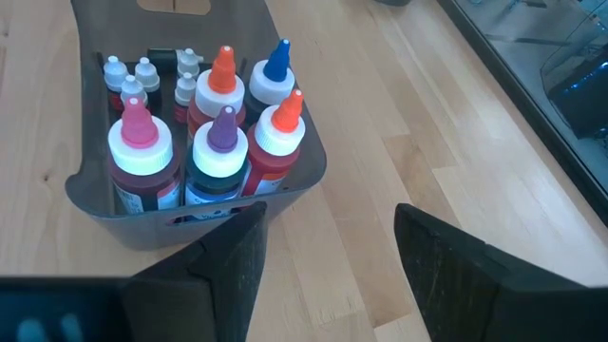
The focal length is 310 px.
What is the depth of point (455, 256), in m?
0.07
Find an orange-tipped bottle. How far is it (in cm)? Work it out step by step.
Position in the image: (275, 134)
Endpoints: (249, 140), (299, 144)
Apparent span = sqrt((299 - 249)**2 + (144 - 140)**2) = 50 px
Real span ~ 2.7 cm
Distance = focal length * real span / apparent span = 310 * 2.7 / 50 = 16.7 cm
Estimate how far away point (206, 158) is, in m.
0.15
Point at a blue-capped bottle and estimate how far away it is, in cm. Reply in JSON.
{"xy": [273, 79], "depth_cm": 18.5}
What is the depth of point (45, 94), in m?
0.25
